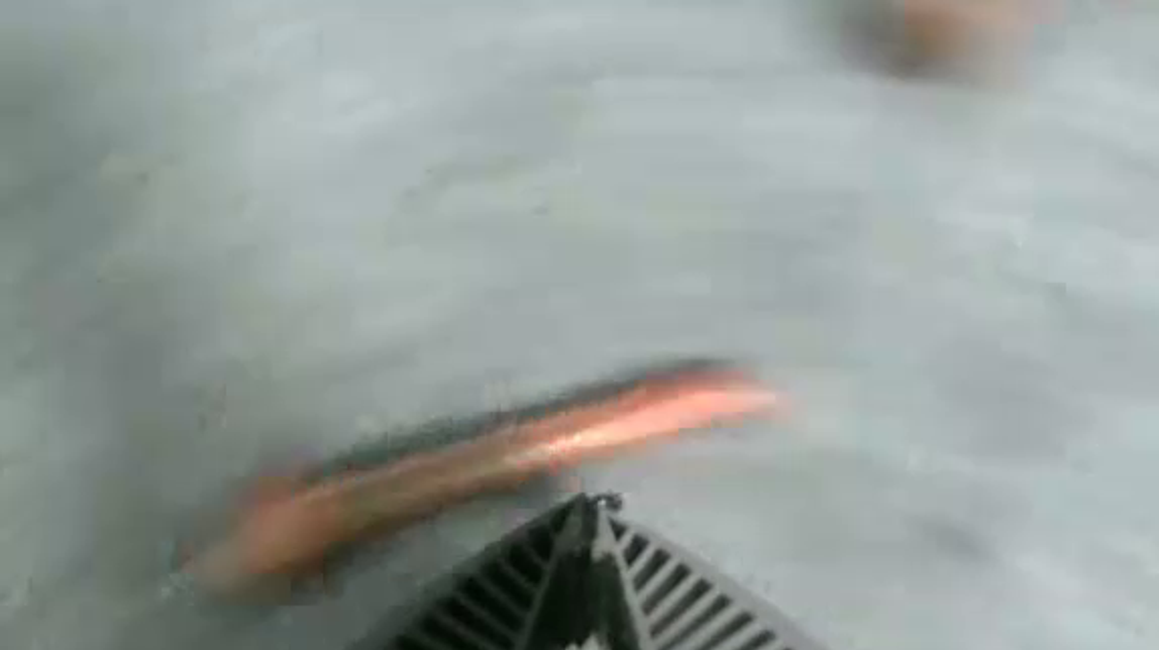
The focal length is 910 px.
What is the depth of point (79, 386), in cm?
14.2
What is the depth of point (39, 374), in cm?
14.2
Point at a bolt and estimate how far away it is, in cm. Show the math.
Location: (485, 473)
Edge pixels: (199, 555), (741, 375)
Size in the image = √((741 - 199)² + (555 - 375)²) = 571 px
Actual size ≈ 8.6 cm
Depth = focal length · actual size / size in the image = 910 · 8.6 / 571 = 13.7 cm
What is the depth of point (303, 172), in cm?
14.1
